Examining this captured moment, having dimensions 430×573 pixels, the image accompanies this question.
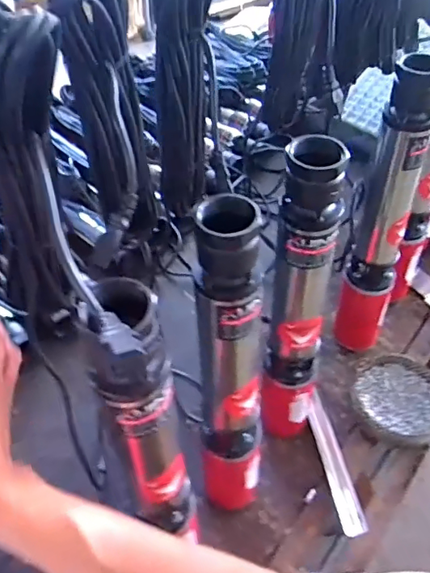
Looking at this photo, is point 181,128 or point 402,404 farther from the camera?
point 402,404

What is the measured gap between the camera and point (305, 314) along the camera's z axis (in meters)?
0.644

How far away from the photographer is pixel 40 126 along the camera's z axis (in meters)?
0.395

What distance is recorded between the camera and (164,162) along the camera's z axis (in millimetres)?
592

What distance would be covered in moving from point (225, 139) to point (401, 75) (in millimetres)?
800

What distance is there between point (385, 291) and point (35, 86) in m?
0.665

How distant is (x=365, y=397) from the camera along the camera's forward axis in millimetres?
907

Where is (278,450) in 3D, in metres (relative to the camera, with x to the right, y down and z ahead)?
(0.101, 0.258, 0.876)

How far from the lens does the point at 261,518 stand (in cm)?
79.8

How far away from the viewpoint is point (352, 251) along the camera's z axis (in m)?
0.837

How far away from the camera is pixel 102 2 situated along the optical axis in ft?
1.230

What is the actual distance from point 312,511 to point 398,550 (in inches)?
44.92

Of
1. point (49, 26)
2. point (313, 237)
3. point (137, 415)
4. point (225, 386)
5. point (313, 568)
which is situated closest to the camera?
point (49, 26)

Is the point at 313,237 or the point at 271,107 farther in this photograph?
the point at 271,107

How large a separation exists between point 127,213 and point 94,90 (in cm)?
11.5

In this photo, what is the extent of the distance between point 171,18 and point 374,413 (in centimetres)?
69.0

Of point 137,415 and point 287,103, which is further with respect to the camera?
point 287,103

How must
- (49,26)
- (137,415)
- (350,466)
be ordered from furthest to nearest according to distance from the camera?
(350,466)
(137,415)
(49,26)

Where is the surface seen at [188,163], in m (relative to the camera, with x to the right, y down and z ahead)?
(-0.032, -0.150, 0.611)

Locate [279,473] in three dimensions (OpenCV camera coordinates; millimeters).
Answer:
(98, 281, 843)

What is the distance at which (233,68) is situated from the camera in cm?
146.2

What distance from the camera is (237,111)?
55.88 inches

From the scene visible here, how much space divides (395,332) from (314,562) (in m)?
0.448
